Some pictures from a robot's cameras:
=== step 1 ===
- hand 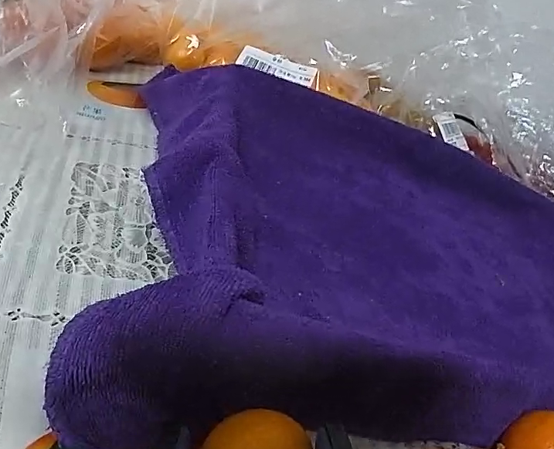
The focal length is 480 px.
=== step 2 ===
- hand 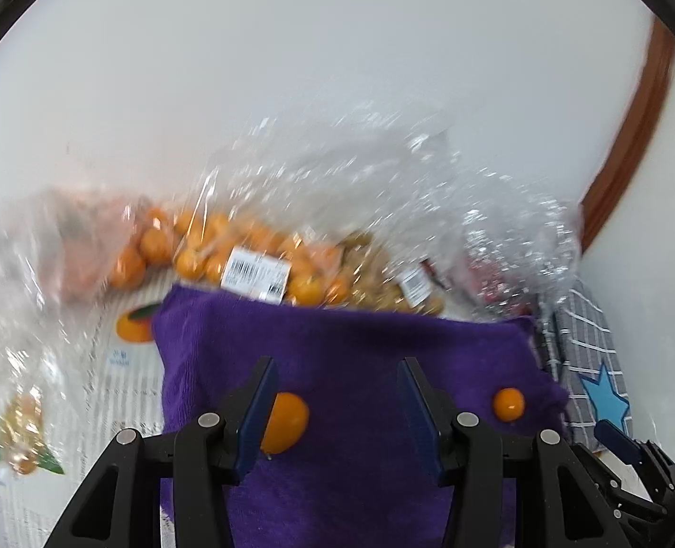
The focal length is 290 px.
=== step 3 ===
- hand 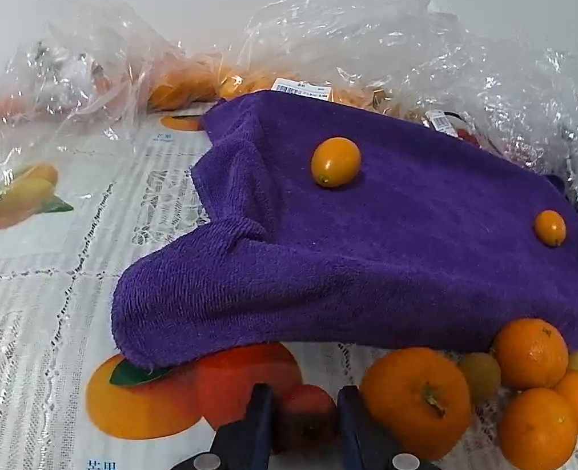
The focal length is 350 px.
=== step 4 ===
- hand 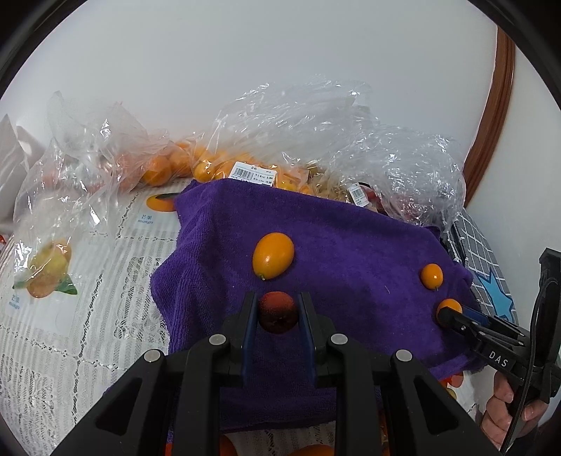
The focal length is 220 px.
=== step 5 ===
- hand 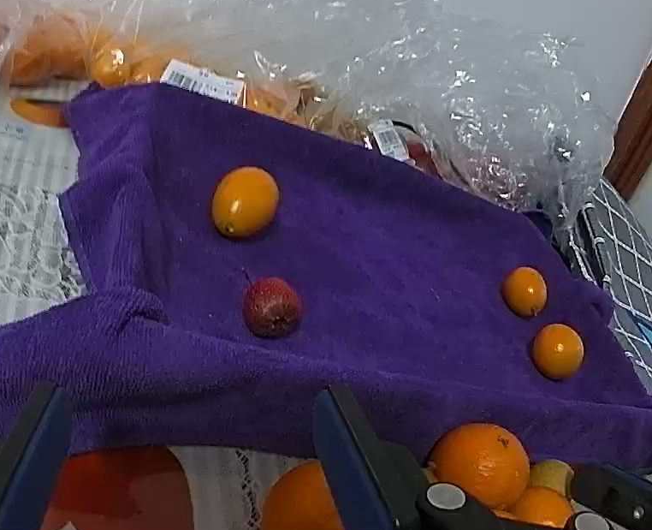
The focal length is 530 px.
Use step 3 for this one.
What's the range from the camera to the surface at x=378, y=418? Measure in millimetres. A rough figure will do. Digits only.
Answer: 99
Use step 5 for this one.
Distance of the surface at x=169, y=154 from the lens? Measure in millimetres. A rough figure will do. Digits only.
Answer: 274
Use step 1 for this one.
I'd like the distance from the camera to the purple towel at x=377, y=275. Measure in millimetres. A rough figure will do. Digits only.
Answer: 226
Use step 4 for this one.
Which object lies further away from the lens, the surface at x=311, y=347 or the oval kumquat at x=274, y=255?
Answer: oval kumquat at x=274, y=255
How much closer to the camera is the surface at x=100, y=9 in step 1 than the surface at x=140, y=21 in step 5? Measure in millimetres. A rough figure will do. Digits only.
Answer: 58
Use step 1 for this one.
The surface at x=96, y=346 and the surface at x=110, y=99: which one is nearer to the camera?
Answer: surface at x=96, y=346
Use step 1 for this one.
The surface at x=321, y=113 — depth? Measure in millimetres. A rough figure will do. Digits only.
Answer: 302
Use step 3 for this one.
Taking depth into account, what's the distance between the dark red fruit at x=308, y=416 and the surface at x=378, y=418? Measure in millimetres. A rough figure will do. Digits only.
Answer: 23
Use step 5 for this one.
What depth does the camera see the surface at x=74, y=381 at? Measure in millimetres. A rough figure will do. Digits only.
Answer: 132
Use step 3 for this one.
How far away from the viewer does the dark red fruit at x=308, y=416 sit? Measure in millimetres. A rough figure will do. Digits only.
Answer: 98
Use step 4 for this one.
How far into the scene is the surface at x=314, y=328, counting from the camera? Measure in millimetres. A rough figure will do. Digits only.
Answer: 82
